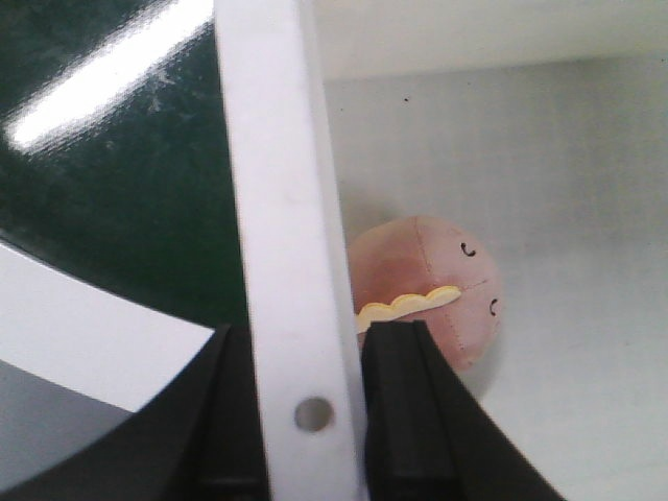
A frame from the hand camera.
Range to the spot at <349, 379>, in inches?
Somewhere near 3.4 inches.
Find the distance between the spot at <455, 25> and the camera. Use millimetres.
I'd estimate 243 millimetres.
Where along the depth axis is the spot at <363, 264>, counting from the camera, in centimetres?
Approximately 26.0 centimetres.
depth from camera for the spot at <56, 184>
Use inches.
Roughly 14.3 inches.
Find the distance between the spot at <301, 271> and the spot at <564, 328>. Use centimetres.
Around 29.0 centimetres.
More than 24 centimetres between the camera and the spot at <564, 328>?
Yes.
